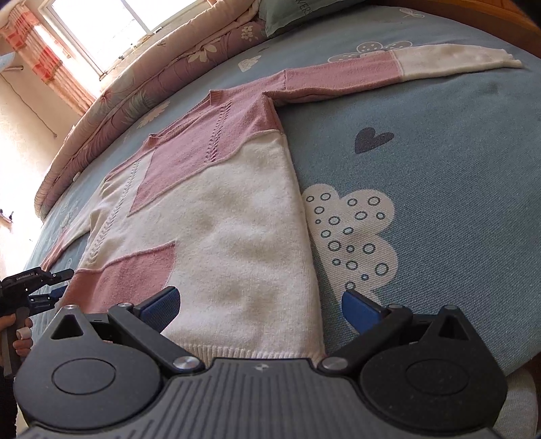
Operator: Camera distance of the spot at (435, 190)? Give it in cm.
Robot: 15.5 cm
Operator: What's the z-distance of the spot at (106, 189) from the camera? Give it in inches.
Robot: 19.8 in
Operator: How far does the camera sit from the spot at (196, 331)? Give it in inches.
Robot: 7.3 in
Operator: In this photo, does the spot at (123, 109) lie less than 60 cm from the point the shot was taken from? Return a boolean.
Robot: false
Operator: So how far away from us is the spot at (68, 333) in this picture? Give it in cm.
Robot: 6.6 cm
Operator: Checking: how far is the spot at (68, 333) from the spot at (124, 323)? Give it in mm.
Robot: 25 mm
